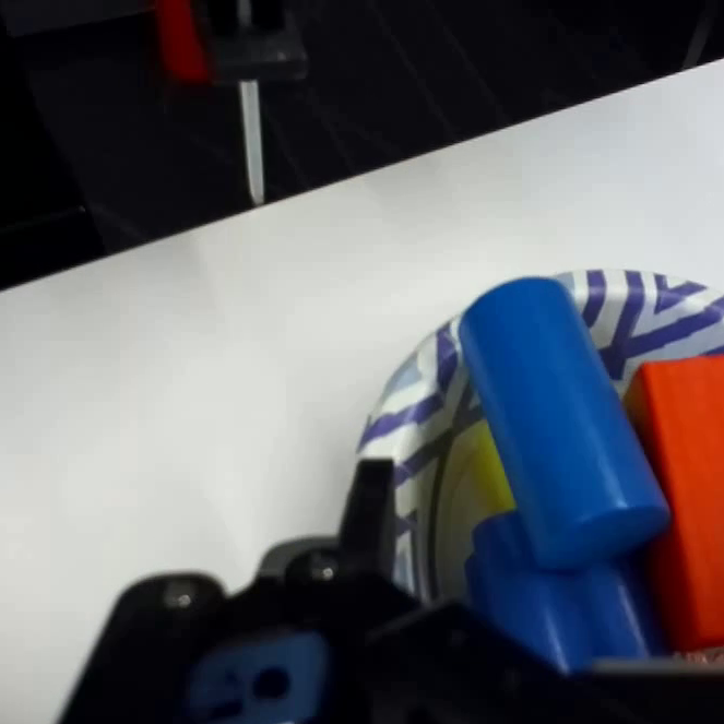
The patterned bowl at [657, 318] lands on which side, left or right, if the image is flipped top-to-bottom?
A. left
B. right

B

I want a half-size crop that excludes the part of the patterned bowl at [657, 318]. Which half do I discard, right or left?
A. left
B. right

B

